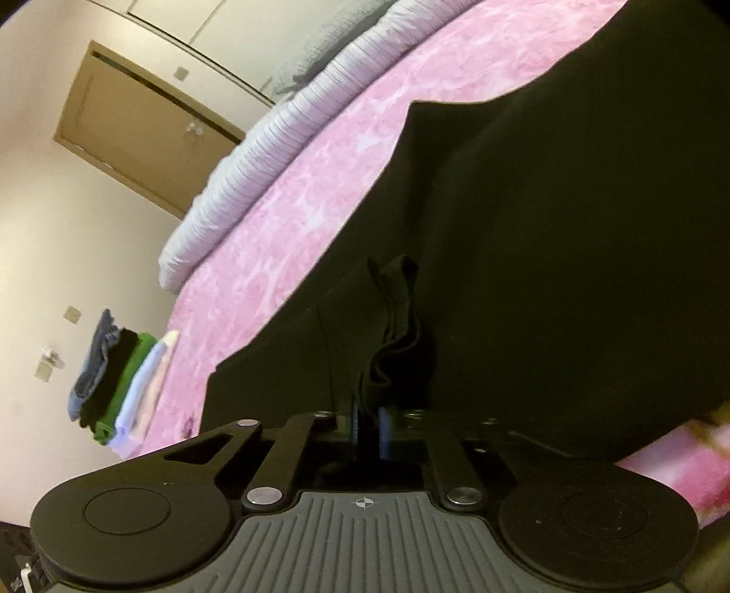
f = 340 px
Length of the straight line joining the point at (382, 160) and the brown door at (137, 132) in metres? about 2.27 metres
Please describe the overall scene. The photo shows a tilted indoor view in which a gripper holds part of a large dark fabric item spread over a pink and white patterned surface. A stack of folded textiles in several colours lies at the left, and a long, pale, padded roll runs along the far side. Pale walls and a brown door are visible in the background.
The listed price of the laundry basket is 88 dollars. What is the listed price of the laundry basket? The listed price of the laundry basket is 88 dollars.
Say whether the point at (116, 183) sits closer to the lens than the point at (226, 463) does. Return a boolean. false
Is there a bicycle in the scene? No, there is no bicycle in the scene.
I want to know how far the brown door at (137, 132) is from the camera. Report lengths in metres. about 1.63 metres
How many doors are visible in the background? There is one door visible in the background.
